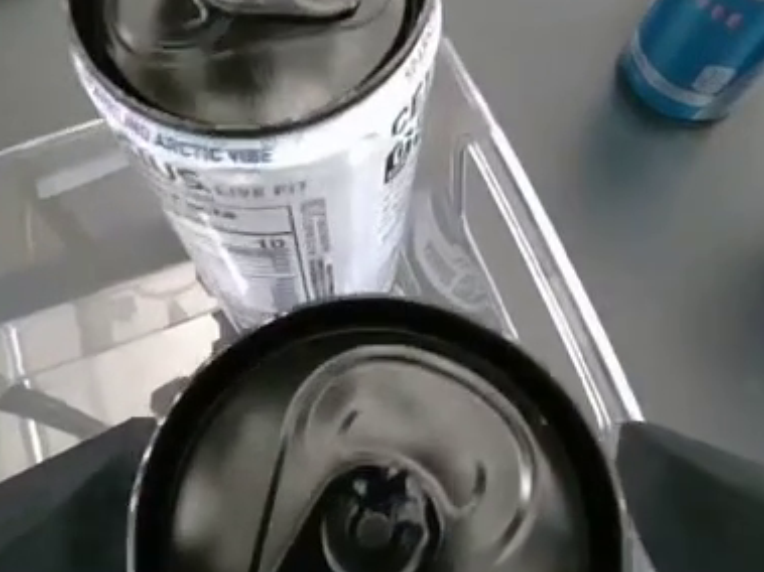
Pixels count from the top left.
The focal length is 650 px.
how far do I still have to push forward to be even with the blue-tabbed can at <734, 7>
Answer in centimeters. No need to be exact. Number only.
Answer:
13
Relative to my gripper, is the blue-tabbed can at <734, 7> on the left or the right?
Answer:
right
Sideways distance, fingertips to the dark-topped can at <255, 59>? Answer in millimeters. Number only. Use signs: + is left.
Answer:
21
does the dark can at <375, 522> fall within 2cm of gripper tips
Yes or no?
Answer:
No
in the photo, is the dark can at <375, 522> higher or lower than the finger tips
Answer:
Lower
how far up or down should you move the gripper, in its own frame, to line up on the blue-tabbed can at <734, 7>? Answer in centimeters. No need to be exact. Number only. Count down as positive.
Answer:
-8
